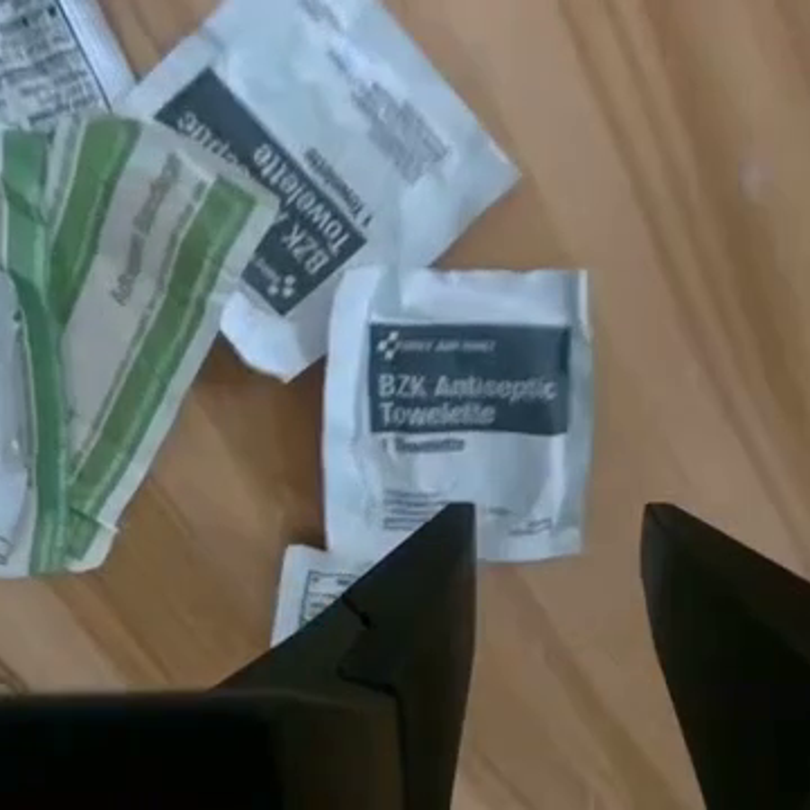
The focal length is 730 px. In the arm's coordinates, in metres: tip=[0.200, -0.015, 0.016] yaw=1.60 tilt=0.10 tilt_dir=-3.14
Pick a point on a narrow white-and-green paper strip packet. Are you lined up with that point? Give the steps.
Narrow white-and-green paper strip packet: at (118, 217)
Where the gripper would land: (558, 462)
Error right in the picture ≈ -0.074 m
Error up in the picture ≈ 0.045 m
Picture right, in the arm's axes = (cos(yaw), sin(yaw)) = (cos(1.60), sin(1.60)) = (-0.029, 1.000)
Picture up, in the arm's axes = (-sin(yaw), cos(yaw)) = (-1.000, -0.029)
Move = error right × picture right + error up × picture up = -0.074 × (-0.029, 1.000) + 0.045 × (-1.000, -0.029) = (-0.043, -0.075) m
New position = tip + move = (0.200, -0.015) + (-0.043, -0.075) = (0.157, -0.090) m
Distance to move = √((-0.043)² + (-0.075)²) = 0.086 m
Lined up (within 0.02 m)? 0.086 ≥ 0.02, so no
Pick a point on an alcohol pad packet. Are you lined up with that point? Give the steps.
Alcohol pad packet: at (457, 361)
Where the gripper would land: (558, 462)
Error right in the picture ≈ -0.018 m
Error up in the picture ≈ 0.021 m
Picture right, in the arm's axes = (cos(yaw), sin(yaw)) = (cos(1.60), sin(1.60)) = (-0.029, 1.000)
Picture up, in the arm's axes = (-sin(yaw), cos(yaw)) = (-1.000, -0.029)
Move = error right × picture right + error up × picture up = -0.018 × (-0.029, 1.000) + 0.021 × (-1.000, -0.029) = (-0.020, -0.019) m
New position = tip + move = (0.200, -0.015) + (-0.020, -0.019) = (0.180, -0.034) m
Distance to move = √((-0.020)² + (-0.019)²) = 0.028 m
Lined up (within 0.02 m)? 0.028 ≥ 0.02, so no
